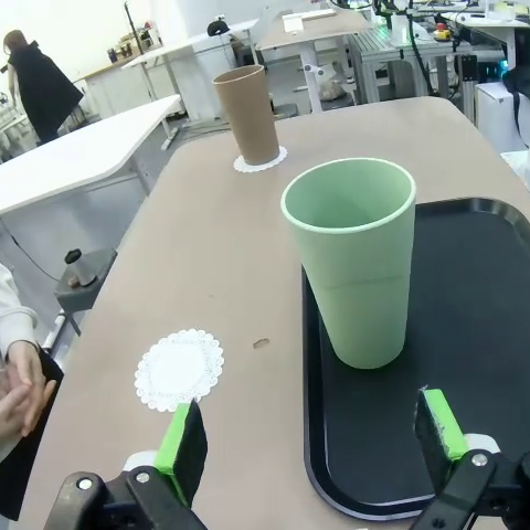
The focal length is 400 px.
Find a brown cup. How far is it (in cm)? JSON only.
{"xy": [242, 87], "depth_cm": 56.8}
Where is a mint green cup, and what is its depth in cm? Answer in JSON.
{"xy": [349, 209], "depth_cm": 30.0}
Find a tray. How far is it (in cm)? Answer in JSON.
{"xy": [501, 337], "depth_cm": 32.1}
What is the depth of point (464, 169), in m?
0.53
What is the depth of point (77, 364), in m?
0.41
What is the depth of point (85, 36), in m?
3.39
